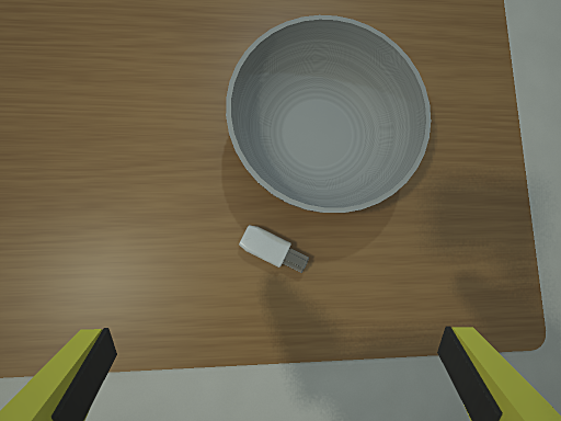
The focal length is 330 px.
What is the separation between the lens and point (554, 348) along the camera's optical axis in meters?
0.240

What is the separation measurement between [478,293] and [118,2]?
0.337m

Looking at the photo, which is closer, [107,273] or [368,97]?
[107,273]

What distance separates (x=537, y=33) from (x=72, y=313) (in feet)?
1.347

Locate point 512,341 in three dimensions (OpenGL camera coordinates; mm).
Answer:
(164, -93, -236)

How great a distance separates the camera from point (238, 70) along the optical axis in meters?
0.201

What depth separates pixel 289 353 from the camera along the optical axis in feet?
0.731

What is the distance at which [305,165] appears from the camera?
0.779 feet

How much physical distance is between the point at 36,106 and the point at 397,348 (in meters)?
0.300

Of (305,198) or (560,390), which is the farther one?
(560,390)

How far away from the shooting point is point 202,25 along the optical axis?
250mm

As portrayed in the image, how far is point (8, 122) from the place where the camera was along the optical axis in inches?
9.00

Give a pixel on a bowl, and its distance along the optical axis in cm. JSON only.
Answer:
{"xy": [328, 114], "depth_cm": 24.4}

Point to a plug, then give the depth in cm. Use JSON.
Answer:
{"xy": [272, 249], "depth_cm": 22.0}

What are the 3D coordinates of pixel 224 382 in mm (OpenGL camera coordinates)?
(-37, -113, -219)

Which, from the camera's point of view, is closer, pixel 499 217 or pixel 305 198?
pixel 305 198

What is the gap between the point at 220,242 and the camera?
0.752 feet

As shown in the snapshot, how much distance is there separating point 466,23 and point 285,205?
0.210 meters

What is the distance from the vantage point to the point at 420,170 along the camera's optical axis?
0.815 ft
